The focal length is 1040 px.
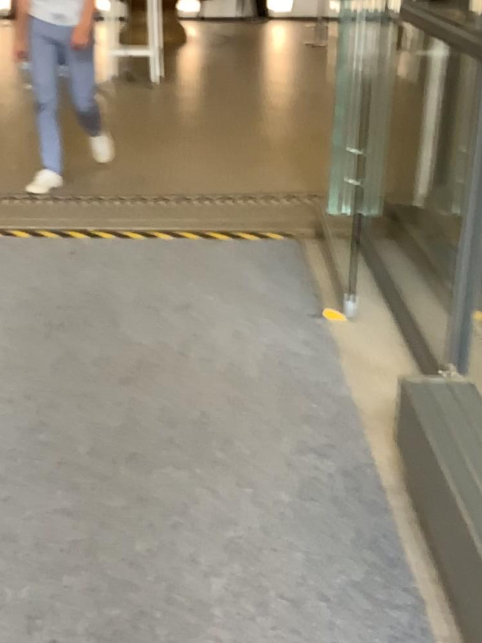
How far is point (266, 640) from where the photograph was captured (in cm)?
232

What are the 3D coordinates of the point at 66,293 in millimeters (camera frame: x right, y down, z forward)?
(-734, -118, 4345)

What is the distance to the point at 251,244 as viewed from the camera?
499cm

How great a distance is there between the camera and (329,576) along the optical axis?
101 inches

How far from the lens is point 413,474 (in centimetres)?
257

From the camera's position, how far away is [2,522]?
2.71 m

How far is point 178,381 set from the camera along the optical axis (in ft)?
11.7

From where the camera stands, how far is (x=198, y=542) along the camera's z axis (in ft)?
8.77

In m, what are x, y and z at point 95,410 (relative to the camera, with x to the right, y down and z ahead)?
(-0.47, 0.29, 3.35)

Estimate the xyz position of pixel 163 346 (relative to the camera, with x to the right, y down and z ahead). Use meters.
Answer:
(-0.29, 0.09, 3.85)

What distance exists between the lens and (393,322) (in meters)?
4.11

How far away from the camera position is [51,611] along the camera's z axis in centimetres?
239
